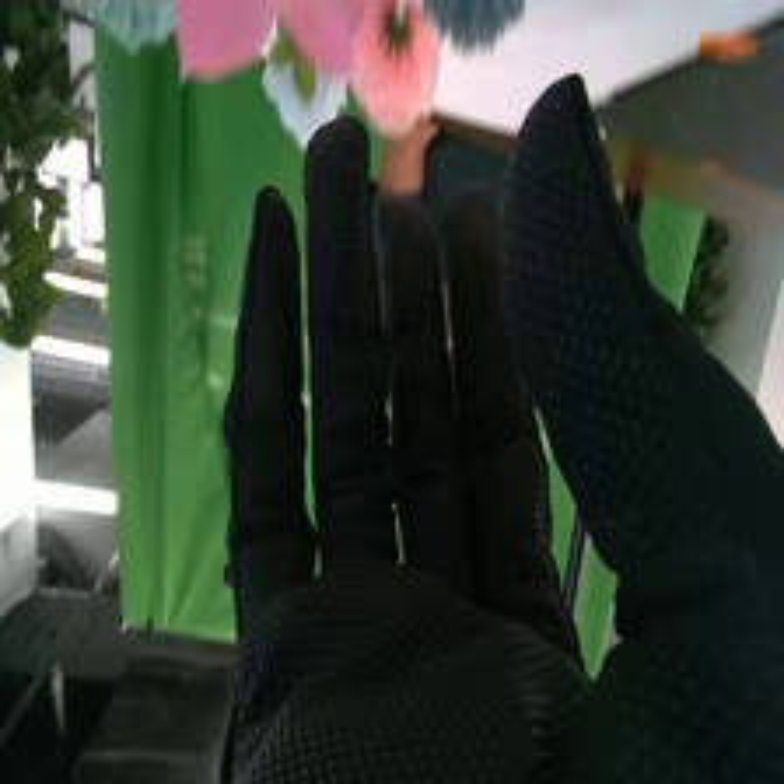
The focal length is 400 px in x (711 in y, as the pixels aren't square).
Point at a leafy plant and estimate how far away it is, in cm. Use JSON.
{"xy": [40, 113], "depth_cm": 220.3}
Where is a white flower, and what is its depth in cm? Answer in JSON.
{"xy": [299, 117], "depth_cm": 22.4}
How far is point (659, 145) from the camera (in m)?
0.263
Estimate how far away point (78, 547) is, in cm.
308.3
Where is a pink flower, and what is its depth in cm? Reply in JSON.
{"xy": [397, 54], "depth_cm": 18.6}
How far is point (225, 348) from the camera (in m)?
1.302
